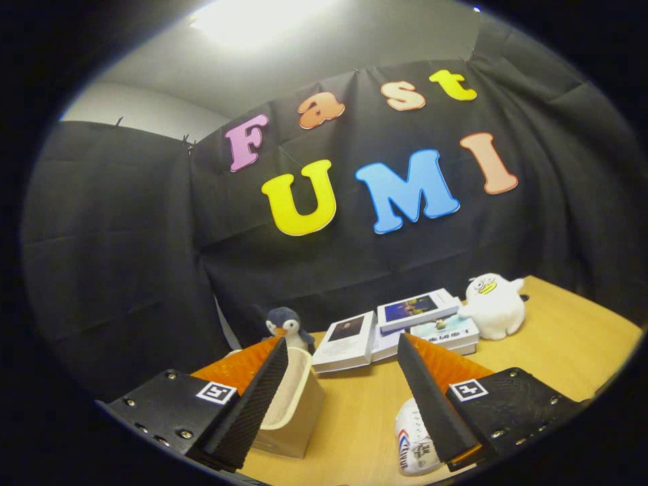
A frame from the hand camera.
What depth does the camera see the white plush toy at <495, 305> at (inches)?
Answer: Maybe 15.4 inches.
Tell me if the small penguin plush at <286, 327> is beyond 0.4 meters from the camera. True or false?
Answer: true
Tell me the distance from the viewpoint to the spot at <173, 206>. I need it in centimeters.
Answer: 107.7 centimeters, roughly.
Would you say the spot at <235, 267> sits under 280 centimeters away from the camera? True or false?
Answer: true
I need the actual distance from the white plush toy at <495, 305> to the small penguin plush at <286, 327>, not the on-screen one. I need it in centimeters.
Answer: Approximately 57.0 centimeters.
